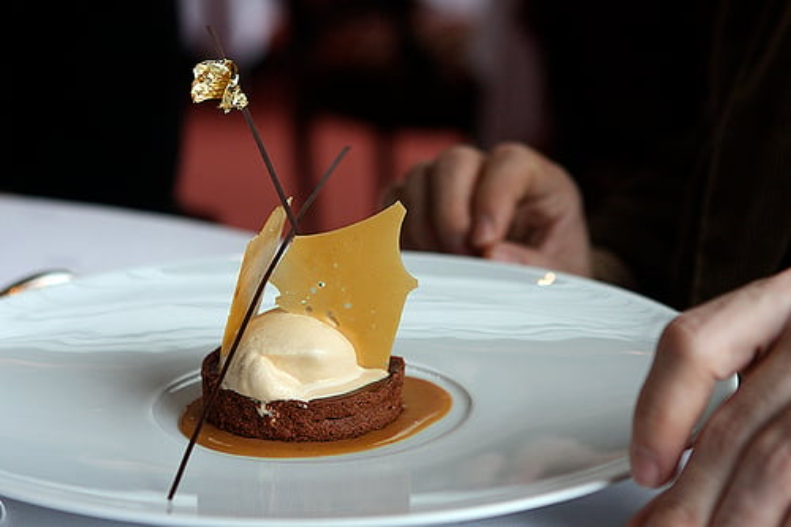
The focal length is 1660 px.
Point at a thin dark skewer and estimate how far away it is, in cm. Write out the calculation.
Position in the image: (244, 323)
Endpoints: (168, 500), (342, 149)
Size in the image = √((342 - 168)² + (500 - 149)²) = 392 px
Real size ≈ 13.6 cm
Depth = focal length × real size / size in the image = 1660 × 13.6 / 392 = 57.6 cm
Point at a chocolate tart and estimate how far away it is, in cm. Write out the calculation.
Position in the image: (302, 412)
Endpoints: (209, 412), (402, 409)
Size in the image = √((402 - 209)² + (412 - 409)²) = 193 px
Real size ≈ 7.2 cm
Depth = focal length × real size / size in the image = 1660 × 7.2 / 193 = 61.9 cm
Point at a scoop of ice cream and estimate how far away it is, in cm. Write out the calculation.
Position in the image: (295, 360)
Endpoints: (234, 356), (386, 372)
Size in the image = √((386 - 234)² + (372 - 356)²) = 153 px
Real size ≈ 5.8 cm
Depth = focal length × real size / size in the image = 1660 × 5.8 / 153 = 62.9 cm
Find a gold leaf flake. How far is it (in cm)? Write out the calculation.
Position in the image: (219, 84)
Endpoints: (195, 67), (246, 105)
Size in the image = √((246 - 195)² + (105 - 67)²) = 64 px
Real size ≈ 2.2 cm
Depth = focal length × real size / size in the image = 1660 × 2.2 / 64 = 57.1 cm
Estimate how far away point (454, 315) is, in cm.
72.3
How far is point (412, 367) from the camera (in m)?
0.682
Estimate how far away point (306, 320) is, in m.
0.640
